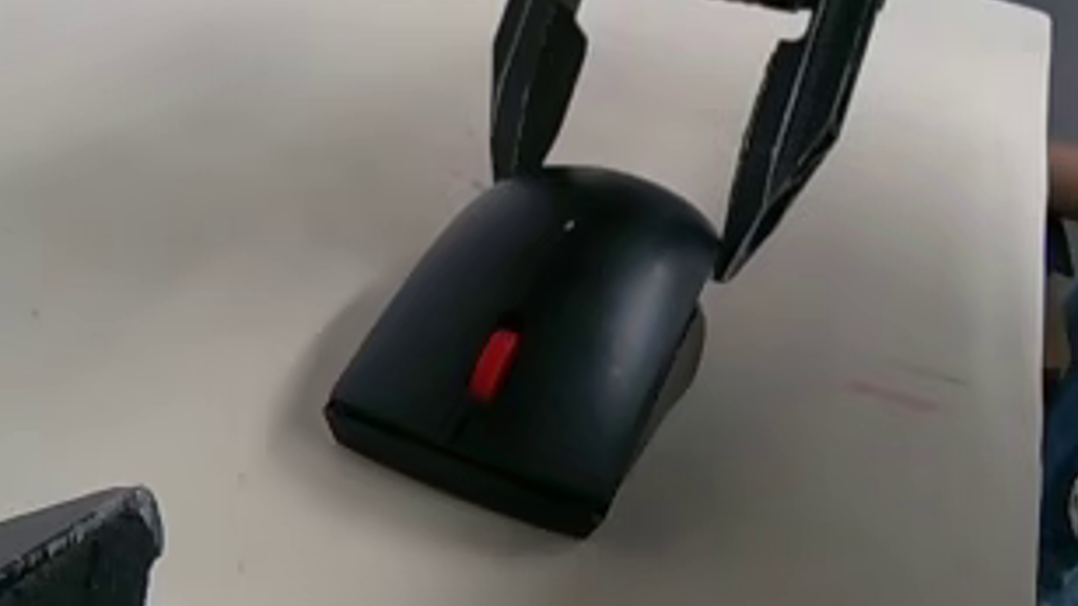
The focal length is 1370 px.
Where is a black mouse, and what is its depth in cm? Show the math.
Position in the image: (533, 352)
Opposite edges: (420, 261), (661, 417)
Span in pixels = sqrt((661 - 420)**2 + (417 - 261)**2) = 287 px
Actual span ~ 5.9 cm
Depth = focal length * actual span / span in pixels = 1370 * 5.9 / 287 = 28.2 cm
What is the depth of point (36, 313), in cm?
28.2
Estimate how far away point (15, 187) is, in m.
0.33
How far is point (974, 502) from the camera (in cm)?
29.4
